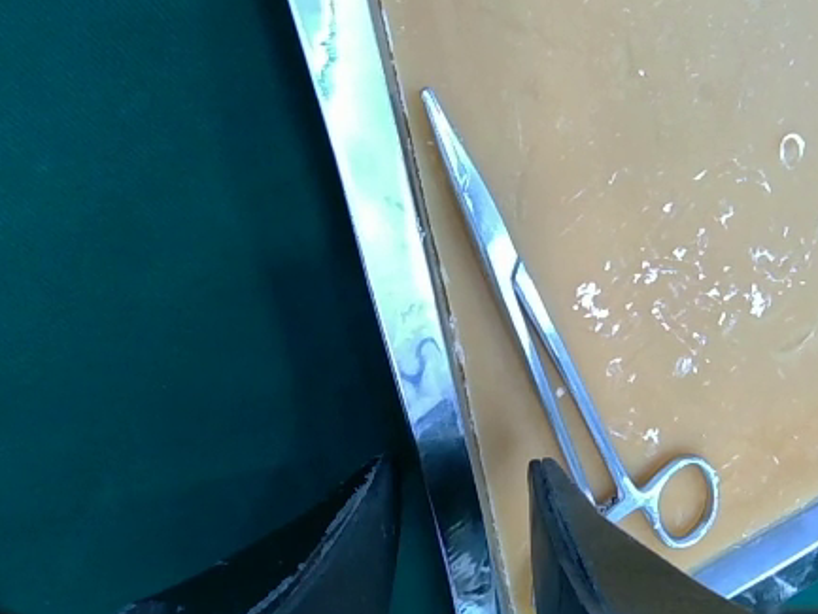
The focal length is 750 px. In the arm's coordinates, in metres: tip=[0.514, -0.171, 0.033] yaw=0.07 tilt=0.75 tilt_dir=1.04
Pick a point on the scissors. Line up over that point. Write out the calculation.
Scissors: pixel (505, 269)
Going straight down, the gripper lands at: (466, 471)
Offset right in the picture ≈ 0.010 m
Offset up in the picture ≈ 0.039 m
Picture right, in the arm's axes = (cos(yaw), sin(yaw)) = (cos(0.07), sin(0.07)) = (0.998, 0.070)
Picture up, in the arm's axes = (-sin(yaw), cos(yaw)) = (-0.070, 0.998)
Move = offset right * picture right + offset up * picture up = 0.010 * (0.998, 0.070) + 0.039 * (-0.070, 0.998) = (0.007, 0.040) m
Goal = tip + move = (0.514, -0.171) + (0.007, 0.040) = (0.521, -0.131) m
Length of the move = sqrt(0.007^2 + 0.040^2) = 0.041 m
Lined up before moving (within 0.02 m)? 0.041 >= 0.02, so no
